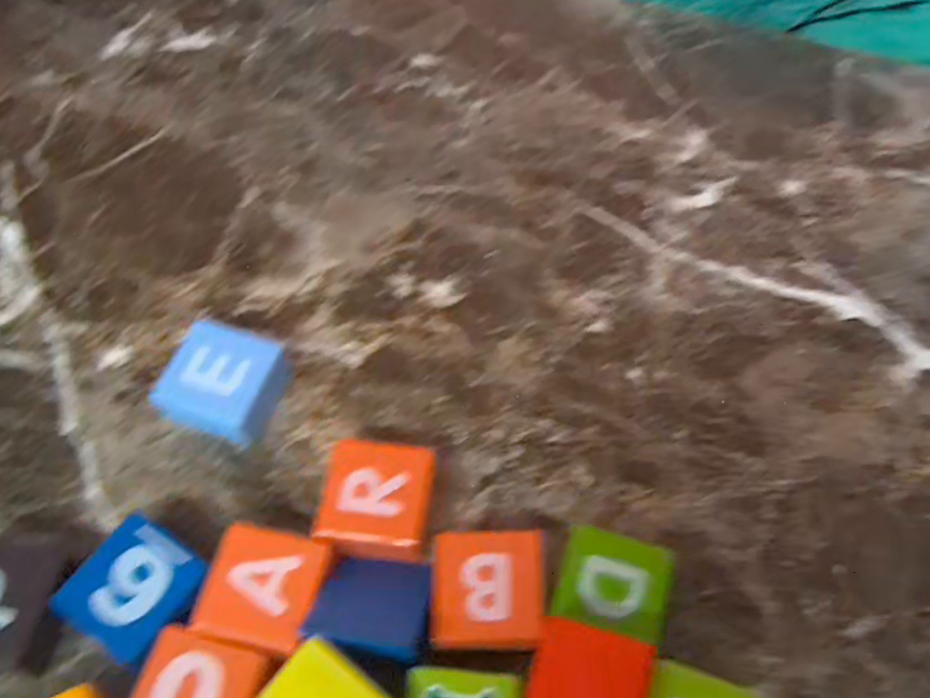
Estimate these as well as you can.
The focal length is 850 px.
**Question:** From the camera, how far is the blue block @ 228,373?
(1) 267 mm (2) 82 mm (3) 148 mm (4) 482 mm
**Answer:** 1

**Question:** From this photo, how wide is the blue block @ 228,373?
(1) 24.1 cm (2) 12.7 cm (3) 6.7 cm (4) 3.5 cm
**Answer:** 4

